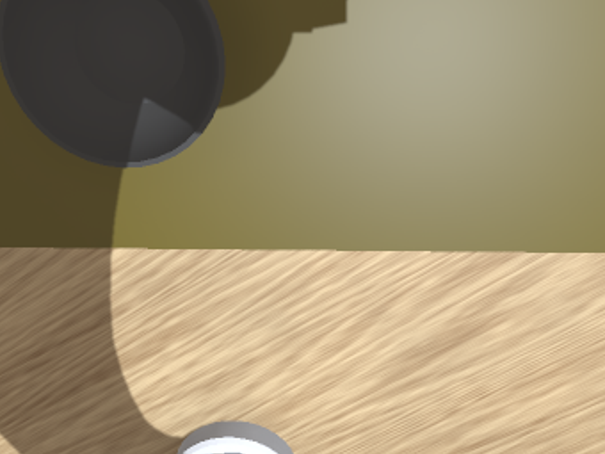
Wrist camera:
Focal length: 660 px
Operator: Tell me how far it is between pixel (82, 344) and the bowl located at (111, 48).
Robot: 19 cm
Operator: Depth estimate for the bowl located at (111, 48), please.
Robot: 36 cm
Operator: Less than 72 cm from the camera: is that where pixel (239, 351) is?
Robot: yes
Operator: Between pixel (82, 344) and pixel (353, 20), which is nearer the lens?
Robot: pixel (353, 20)
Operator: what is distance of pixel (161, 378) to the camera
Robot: 45 cm
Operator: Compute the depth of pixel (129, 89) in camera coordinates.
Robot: 37 cm
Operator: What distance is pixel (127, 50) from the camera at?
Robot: 36 cm
